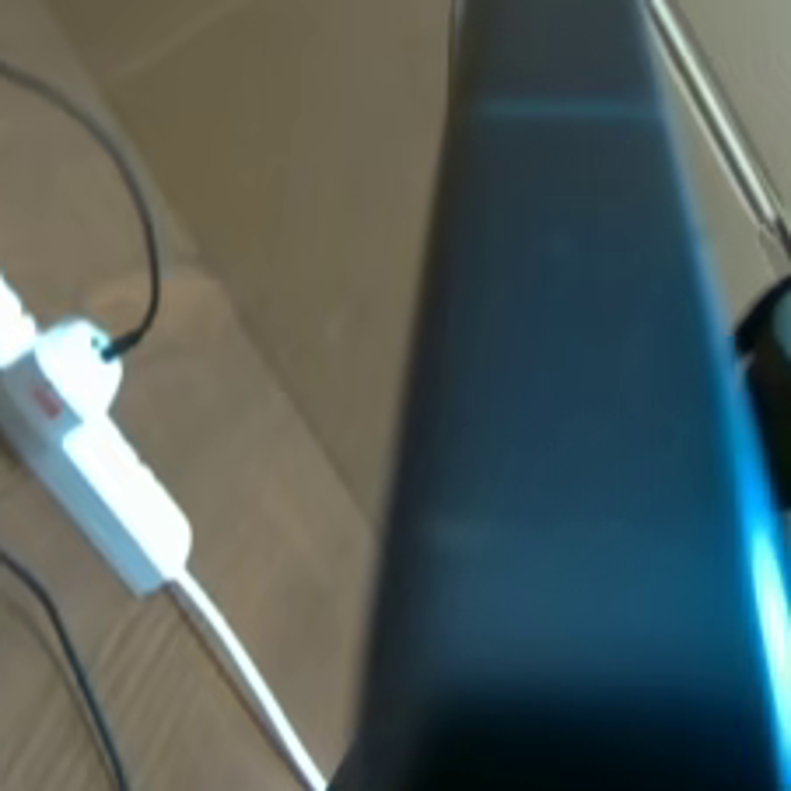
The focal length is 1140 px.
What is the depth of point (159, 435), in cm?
74.5
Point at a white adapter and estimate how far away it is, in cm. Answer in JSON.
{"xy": [40, 372], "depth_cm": 56.7}
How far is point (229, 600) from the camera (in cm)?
71.7
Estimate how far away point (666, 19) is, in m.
0.90
